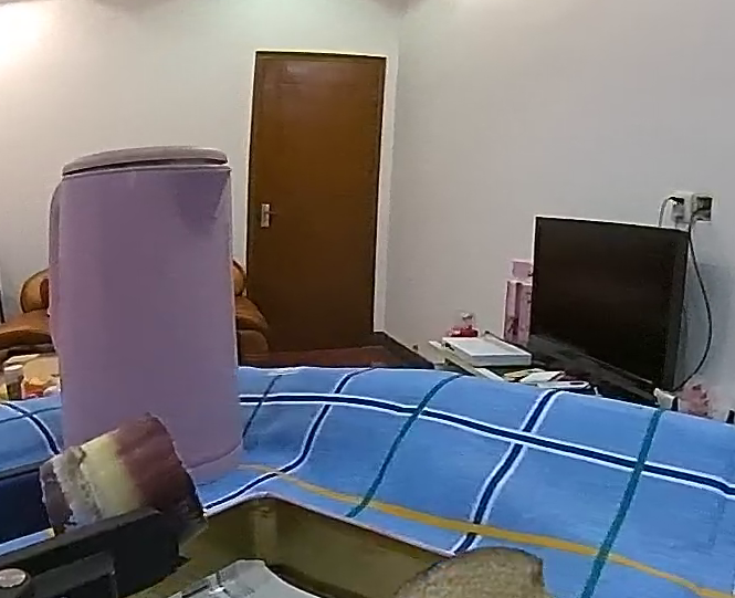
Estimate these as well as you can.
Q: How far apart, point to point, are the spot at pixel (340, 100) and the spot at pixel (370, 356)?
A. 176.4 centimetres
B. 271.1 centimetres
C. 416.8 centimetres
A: A
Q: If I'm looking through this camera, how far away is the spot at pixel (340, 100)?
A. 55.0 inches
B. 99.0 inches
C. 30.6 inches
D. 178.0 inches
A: D
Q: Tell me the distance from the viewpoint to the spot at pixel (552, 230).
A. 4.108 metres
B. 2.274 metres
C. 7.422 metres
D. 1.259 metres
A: B
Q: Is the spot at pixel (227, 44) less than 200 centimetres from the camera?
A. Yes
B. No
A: B
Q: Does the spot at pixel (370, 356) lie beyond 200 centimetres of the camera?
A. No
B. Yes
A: B
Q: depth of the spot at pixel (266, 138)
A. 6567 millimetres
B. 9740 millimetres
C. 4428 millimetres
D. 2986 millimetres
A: C
